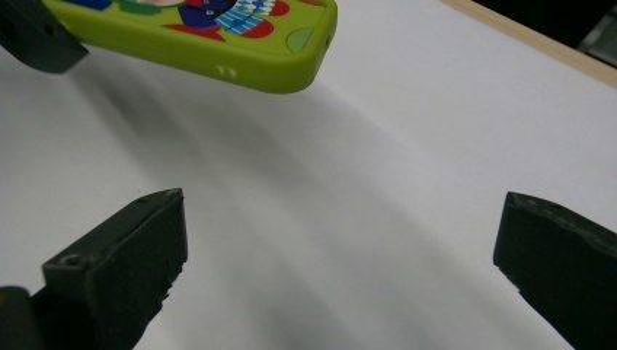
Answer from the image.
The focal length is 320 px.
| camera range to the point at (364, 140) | 0.213 m |
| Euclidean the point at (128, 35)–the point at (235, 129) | 0.087 m |
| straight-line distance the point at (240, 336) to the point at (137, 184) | 0.100 m |
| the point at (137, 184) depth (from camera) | 0.175 m |
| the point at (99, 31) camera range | 0.130 m |
